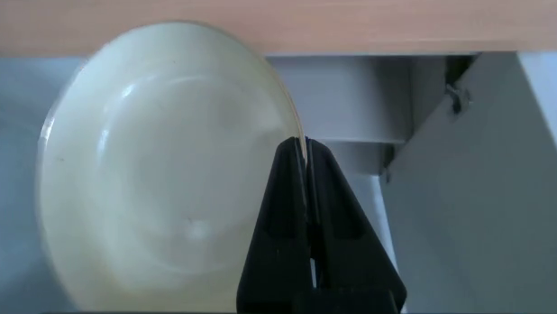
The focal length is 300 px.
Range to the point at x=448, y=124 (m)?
Its depth is about 0.372m.
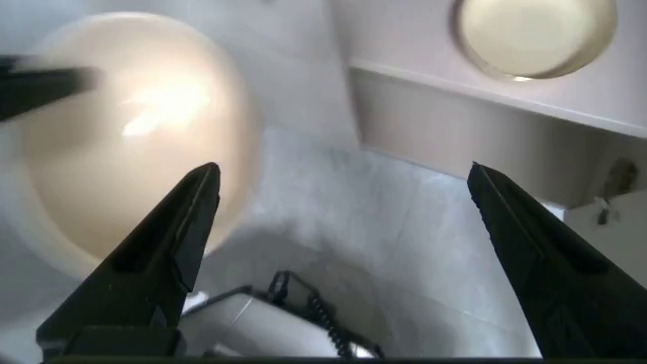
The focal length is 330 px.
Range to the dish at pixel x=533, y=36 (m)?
Its depth is about 0.337m.
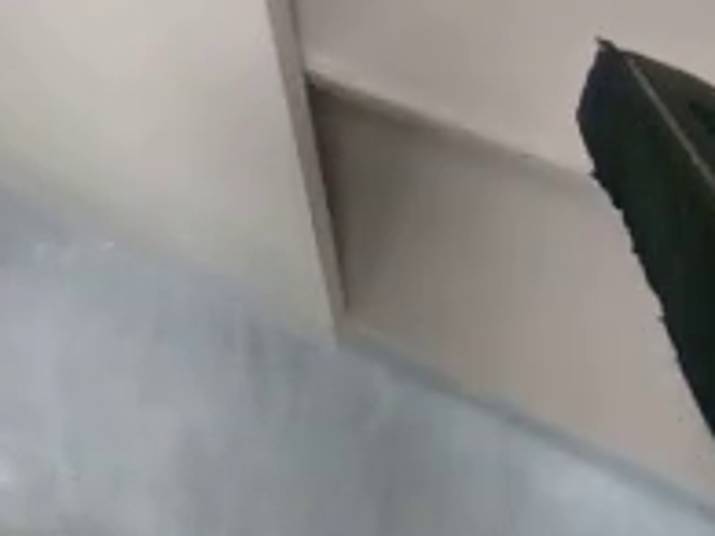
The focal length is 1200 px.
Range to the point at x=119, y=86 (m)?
Its depth is about 0.592m.
